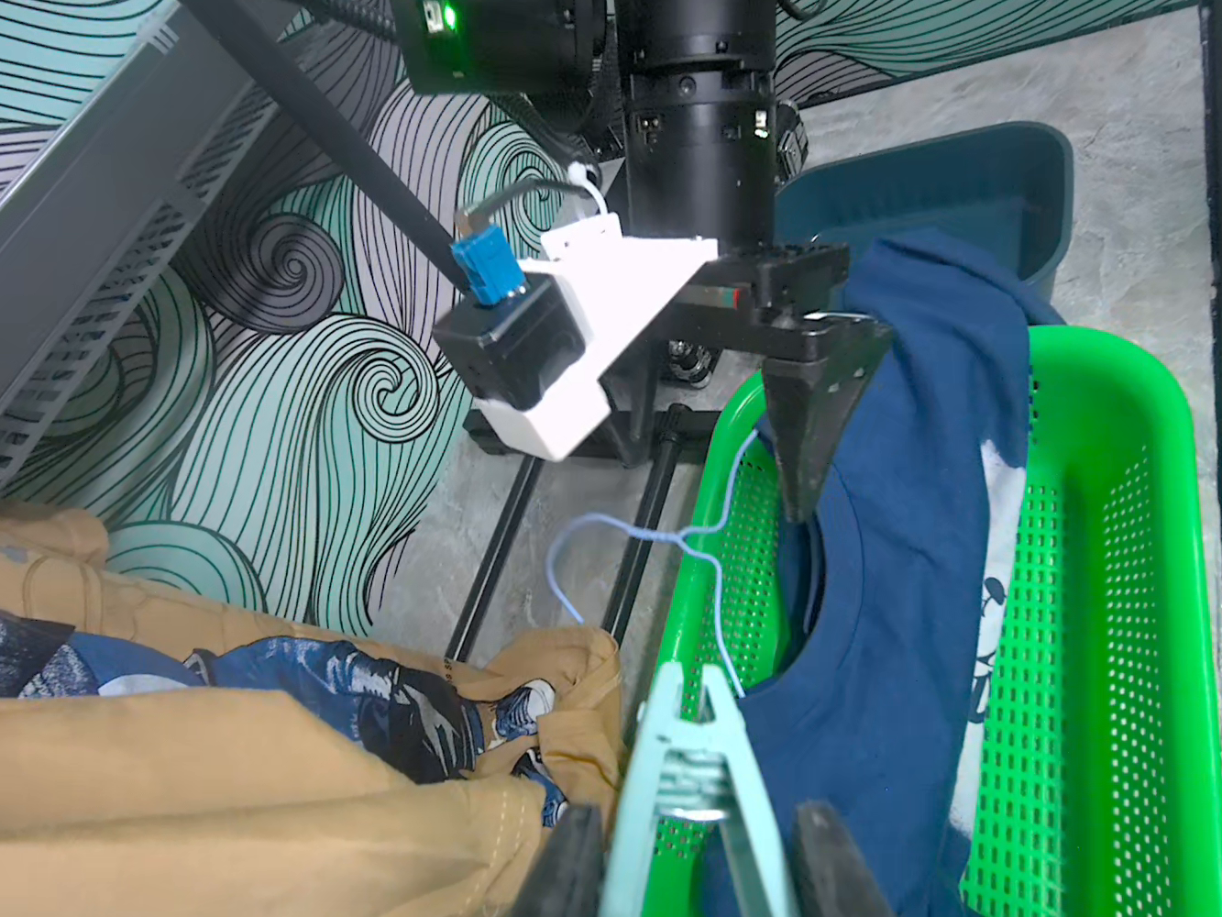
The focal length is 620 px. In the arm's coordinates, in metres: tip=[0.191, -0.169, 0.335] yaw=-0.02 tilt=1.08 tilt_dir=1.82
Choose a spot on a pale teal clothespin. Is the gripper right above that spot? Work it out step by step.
Pale teal clothespin: at (678, 791)
Where the gripper would land: (720, 828)
Offset right in the picture ≈ -0.008 m
Offset up in the picture ≈ 0.006 m
Picture right, in the arm's axes = (cos(yaw), sin(yaw)) = (cos(-0.02), sin(-0.02)) = (1.000, -0.020)
Picture up, in the arm's axes = (-sin(yaw), cos(yaw)) = (0.020, 1.000)
Move = offset right × picture right + offset up × picture up = -0.008 × (1.000, -0.020) + 0.006 × (0.020, 1.000) = (-0.008, 0.006) m
Goal = tip + move = (0.191, -0.169) + (-0.008, 0.006) = (0.183, -0.163) m
Length of the move = √((-0.008)² + 0.006²) = 0.010 m
Lined up (within 0.02 m)? 0.010 < 0.02, so yes
